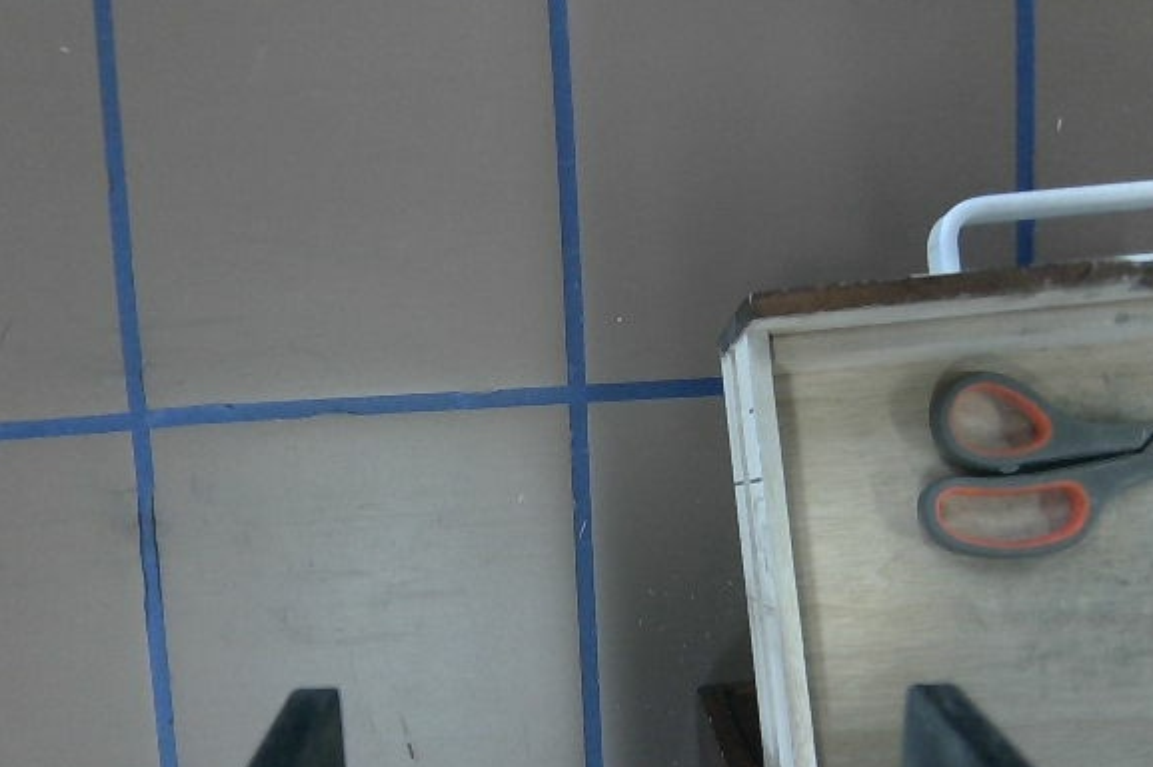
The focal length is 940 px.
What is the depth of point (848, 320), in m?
0.345
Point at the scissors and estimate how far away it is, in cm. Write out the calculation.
Location: (1048, 466)
Opposite edges: (1018, 557), (1060, 411)
Apparent span = sqrt((1060 - 1018)**2 + (557 - 411)**2) = 152 px
Actual span ~ 6.3 cm
Distance = focal length * actual span / apparent span = 940 * 6.3 / 152 = 39.0 cm
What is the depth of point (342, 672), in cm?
52.0
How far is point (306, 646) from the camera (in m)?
0.519
